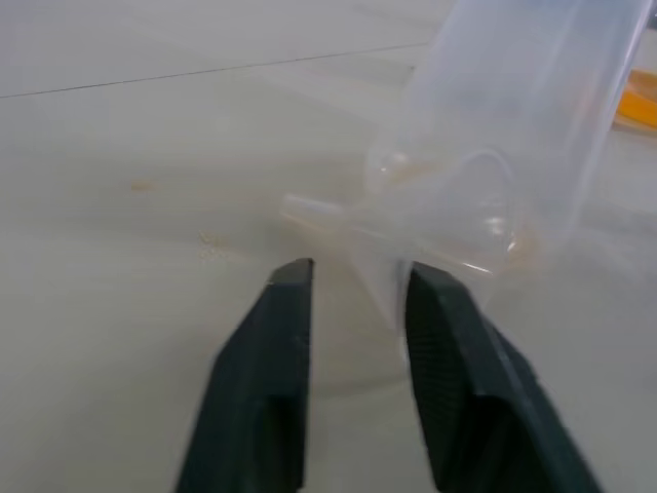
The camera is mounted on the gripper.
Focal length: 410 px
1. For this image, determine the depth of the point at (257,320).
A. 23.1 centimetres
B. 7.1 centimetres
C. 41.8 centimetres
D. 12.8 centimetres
B.
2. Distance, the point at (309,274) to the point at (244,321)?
1.8 centimetres.
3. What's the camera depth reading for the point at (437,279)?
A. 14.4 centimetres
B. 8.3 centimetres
B.
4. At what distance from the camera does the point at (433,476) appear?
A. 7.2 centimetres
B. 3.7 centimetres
A.
